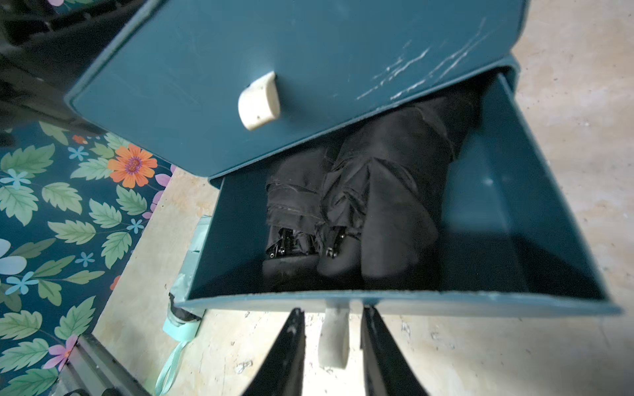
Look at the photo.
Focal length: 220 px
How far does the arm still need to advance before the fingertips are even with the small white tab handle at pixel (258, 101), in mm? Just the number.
23
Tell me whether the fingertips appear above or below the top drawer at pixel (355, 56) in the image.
Below
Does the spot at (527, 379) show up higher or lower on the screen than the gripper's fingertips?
Lower
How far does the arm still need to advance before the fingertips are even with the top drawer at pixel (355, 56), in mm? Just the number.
32
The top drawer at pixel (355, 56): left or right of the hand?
right
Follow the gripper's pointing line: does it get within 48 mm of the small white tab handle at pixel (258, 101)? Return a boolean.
False
